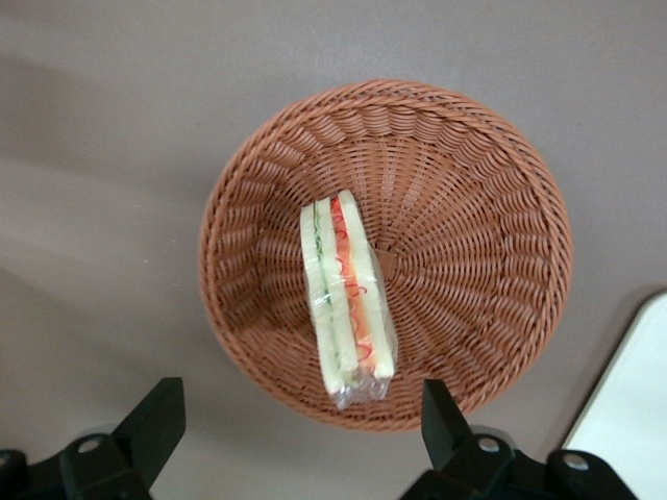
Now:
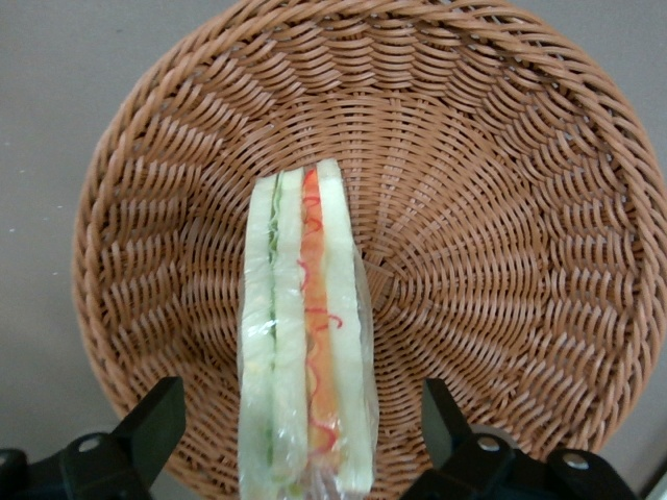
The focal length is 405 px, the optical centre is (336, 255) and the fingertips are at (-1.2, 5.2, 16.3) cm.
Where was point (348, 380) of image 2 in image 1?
[374, 321]
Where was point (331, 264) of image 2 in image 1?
[356, 257]
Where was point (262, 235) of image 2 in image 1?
[311, 245]
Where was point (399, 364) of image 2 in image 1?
[410, 312]
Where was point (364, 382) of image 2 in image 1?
[383, 321]
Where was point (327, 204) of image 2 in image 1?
[348, 220]
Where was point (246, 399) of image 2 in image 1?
[320, 338]
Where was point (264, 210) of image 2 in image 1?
[310, 229]
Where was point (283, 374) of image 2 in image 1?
[338, 322]
